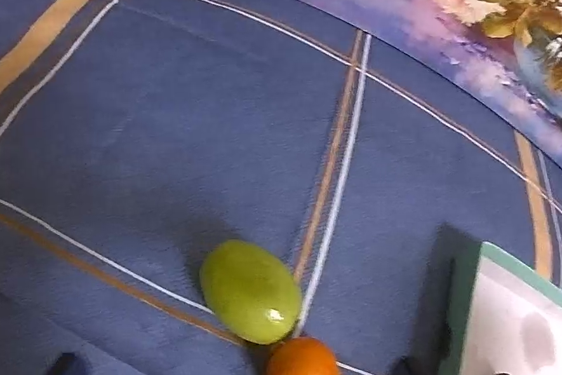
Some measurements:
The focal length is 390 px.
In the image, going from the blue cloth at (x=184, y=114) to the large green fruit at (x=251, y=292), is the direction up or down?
down
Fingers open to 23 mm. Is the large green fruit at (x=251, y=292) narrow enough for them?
no
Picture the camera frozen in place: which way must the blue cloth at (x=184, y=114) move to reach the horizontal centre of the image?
right
